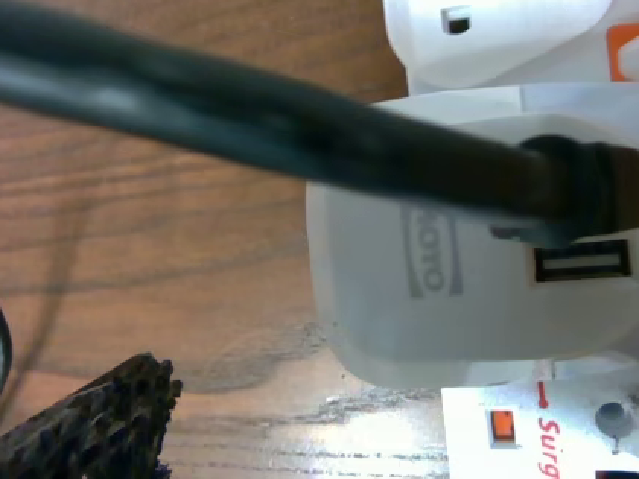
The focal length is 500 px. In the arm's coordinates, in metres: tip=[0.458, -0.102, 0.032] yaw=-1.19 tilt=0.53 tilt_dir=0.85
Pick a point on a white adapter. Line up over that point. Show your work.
White adapter: at (451, 304)
Going straight down, the gripper lands at: (393, 384)
Offset right in the image ≈ 0.014 m
Offset up in the image ≈ 0.019 m
Image right, in the arm's axes = (cos(yaw), sin(yaw)) = (cos(-1.19), sin(-1.19)) = (0.372, -0.928)
Image up, in the arm's axes = (-sin(yaw), cos(yaw)) = (0.928, 0.372)
Move = offset right × image right + offset up × image up = 0.014 × (0.372, -0.928) + 0.019 × (0.928, 0.372) = (0.023, -0.006) m
Goal = tip + move = (0.458, -0.102) + (0.023, -0.006) = (0.481, -0.108) m
Length of the move = √(0.023² + (-0.006)²) = 0.024 m
Lined up to begin with (within 0.02 m)? 0.024 ≥ 0.02, so no
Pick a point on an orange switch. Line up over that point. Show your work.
Orange switch: at (501, 417)
Going straight down, the gripper lands at: (393, 384)
Offset right in the image ≈ 0.019 m
Offset up in the image ≈ -0.011 m
Image right, in the arm's axes = (cos(yaw), sin(yaw)) = (cos(-1.19), sin(-1.19)) = (0.372, -0.928)
Image up, in the arm's axes = (-sin(yaw), cos(yaw)) = (0.928, 0.372)
Move = offset right × image right + offset up × image up = 0.019 × (0.372, -0.928) + (-0.011) × (0.928, 0.372) = (-0.003, -0.022) m
Goal = tip + move = (0.458, -0.102) + (-0.003, -0.022) = (0.455, -0.124) m
Length of the move = √((-0.003)² + (-0.022)²) = 0.022 m
Lined up to begin with (within 0.02 m)? 0.022 ≥ 0.02, so no
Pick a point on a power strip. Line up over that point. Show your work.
Power strip: at (522, 6)
Going straight down, the gripper lands at: (393, 384)
Offset right in the image ≈ 0.024 m
Offset up in the image ≈ 0.076 m
Image right, in the arm's axes = (cos(yaw), sin(yaw)) = (cos(-1.19), sin(-1.19)) = (0.372, -0.928)
Image up, in the arm's axes = (-sin(yaw), cos(yaw)) = (0.928, 0.372)
Move = offset right × image right + offset up × image up = 0.024 × (0.372, -0.928) + 0.076 × (0.928, 0.372) = (0.079, 0.006) m
Goal = tip + move = (0.458, -0.102) + (0.079, 0.006) = (0.537, -0.096) m
Length of the move = √(0.079² + 0.006²) = 0.079 m
Lined up to begin with (within 0.02 m)? 0.079 ≥ 0.02, so no
